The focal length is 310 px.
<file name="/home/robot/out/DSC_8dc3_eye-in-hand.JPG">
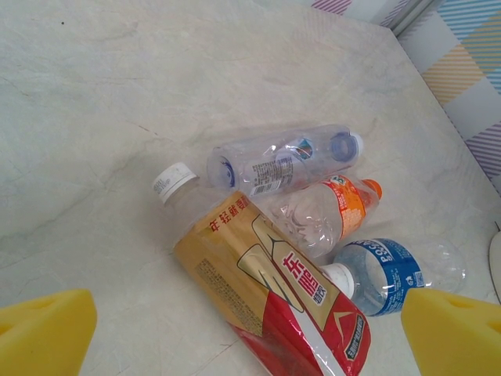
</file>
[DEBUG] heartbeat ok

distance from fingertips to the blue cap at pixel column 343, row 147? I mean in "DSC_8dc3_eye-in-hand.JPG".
about 27 cm
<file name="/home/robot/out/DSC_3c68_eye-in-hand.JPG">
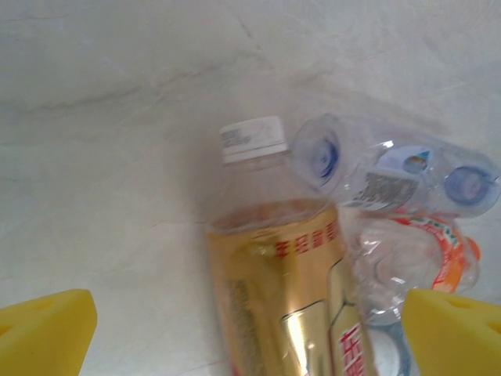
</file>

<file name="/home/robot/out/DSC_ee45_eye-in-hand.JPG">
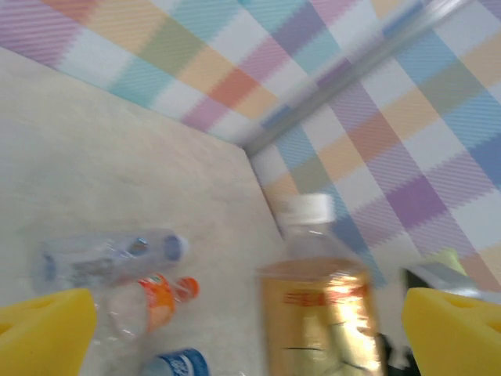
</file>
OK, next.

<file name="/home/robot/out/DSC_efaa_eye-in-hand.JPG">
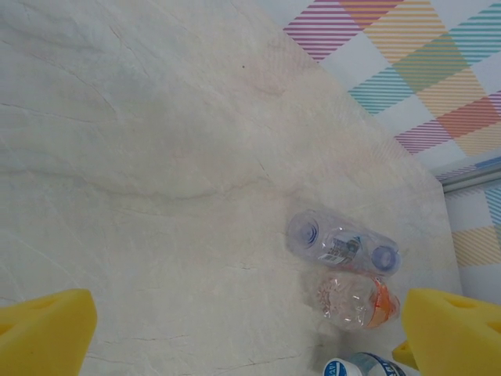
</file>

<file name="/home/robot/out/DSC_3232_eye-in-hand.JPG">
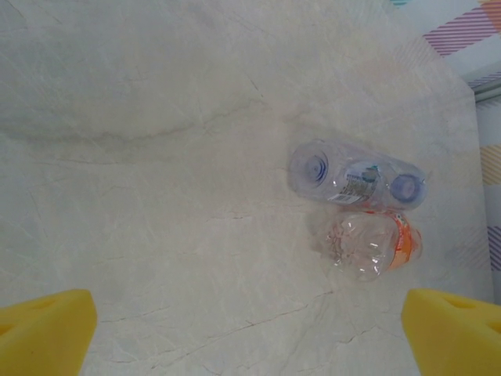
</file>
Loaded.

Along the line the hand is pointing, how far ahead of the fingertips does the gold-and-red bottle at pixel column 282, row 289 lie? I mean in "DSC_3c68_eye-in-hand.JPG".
about 2 cm
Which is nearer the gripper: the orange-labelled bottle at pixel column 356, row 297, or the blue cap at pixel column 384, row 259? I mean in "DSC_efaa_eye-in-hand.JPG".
the orange-labelled bottle
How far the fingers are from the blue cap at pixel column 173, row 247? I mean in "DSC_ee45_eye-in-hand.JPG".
about 33 cm
